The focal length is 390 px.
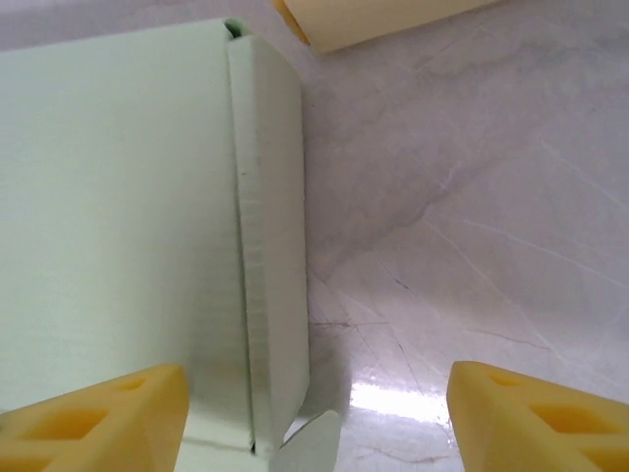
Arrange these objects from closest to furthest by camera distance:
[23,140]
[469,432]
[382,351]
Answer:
1. [469,432]
2. [23,140]
3. [382,351]

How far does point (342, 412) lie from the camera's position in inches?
5.28

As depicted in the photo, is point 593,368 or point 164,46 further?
point 593,368

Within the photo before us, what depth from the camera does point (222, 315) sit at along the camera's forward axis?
9.3cm

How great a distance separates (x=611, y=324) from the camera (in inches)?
4.34

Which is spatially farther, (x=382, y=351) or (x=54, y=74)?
(x=382, y=351)

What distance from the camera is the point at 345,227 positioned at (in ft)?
0.409

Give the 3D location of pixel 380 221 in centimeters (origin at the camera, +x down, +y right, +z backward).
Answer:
(-0.5, 2.2, -12.2)

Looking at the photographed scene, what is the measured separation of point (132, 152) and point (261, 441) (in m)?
0.078

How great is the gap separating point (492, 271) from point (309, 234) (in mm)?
58

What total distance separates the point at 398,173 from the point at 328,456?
93 millimetres

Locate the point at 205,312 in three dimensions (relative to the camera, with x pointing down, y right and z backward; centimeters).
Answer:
(1.8, -2.6, -9.5)

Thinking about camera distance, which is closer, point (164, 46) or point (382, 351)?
point (164, 46)

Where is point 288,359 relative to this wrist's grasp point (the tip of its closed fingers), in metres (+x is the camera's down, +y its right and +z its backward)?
(-0.001, -0.008, -0.016)

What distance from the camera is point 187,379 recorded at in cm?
9.9

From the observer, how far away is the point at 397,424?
0.130 metres

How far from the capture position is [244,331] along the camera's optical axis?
9.3 centimetres

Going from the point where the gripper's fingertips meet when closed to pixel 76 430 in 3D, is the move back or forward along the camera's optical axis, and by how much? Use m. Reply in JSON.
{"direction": "back", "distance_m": 0.020}

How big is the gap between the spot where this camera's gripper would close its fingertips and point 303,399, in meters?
0.039

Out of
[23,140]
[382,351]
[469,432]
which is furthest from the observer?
[382,351]

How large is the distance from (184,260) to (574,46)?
117mm

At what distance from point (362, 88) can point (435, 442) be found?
11.7cm

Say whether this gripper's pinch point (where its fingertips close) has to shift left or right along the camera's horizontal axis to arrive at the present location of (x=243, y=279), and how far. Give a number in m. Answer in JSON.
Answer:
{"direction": "left", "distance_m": 0.017}

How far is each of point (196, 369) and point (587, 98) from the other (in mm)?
126

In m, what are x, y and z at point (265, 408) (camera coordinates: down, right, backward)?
(0.042, -0.011, -0.095)

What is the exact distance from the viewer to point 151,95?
0.298ft

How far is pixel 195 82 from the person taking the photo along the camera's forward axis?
87mm
